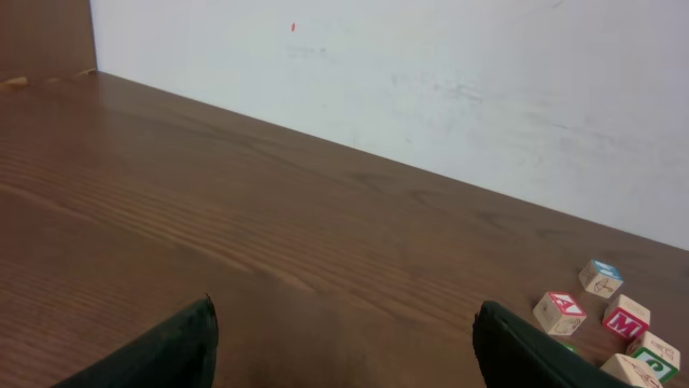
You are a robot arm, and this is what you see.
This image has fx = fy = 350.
Right now, the cream airplane-pictured cube at (561, 316) is 12.8 inches from the gripper tips.
